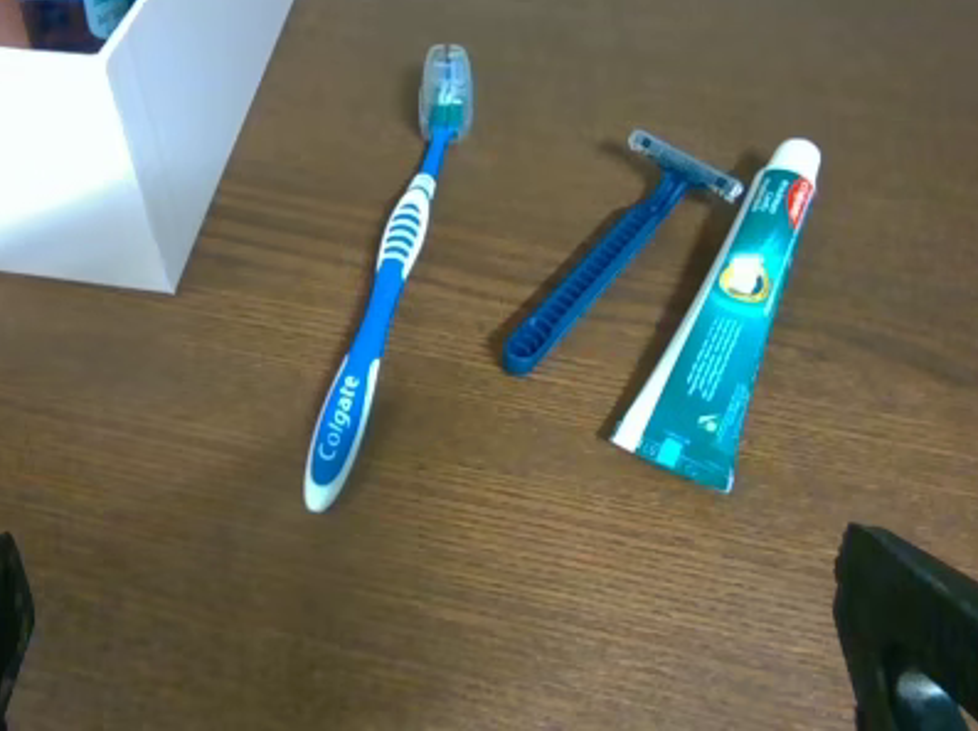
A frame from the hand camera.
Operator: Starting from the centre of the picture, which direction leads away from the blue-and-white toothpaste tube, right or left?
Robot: left
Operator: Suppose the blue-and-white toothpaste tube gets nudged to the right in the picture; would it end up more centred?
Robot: no
